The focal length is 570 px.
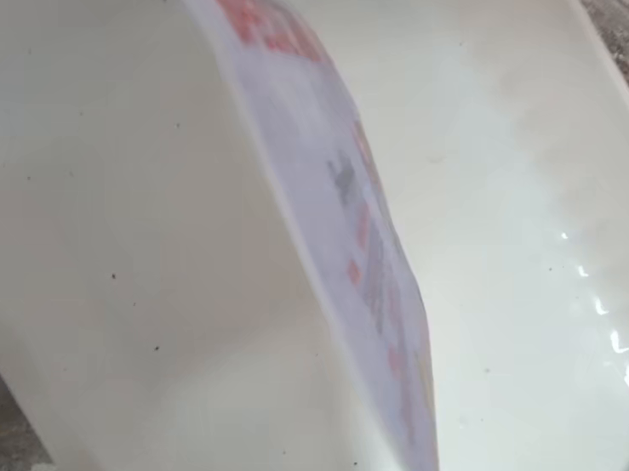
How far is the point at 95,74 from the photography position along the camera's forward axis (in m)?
0.242

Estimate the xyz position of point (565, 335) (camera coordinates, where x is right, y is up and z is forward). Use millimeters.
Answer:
(128, -48, 272)

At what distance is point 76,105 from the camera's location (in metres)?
0.238

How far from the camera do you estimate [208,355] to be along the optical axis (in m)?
0.232

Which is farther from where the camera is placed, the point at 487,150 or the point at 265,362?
the point at 487,150

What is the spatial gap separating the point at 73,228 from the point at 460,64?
0.184 m

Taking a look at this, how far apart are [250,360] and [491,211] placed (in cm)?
13.1

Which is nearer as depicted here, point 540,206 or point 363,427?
point 363,427

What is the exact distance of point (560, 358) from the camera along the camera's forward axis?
0.882ft

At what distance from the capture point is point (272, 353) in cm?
23.8

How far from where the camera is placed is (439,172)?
273 millimetres

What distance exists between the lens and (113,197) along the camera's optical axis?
23.6 centimetres

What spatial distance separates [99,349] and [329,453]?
0.301ft

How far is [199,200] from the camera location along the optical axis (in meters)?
0.243

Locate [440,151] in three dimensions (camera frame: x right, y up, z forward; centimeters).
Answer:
(6.3, 3.9, 27.5)

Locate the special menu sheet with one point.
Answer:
[348,231]

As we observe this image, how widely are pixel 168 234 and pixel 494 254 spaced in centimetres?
14.6
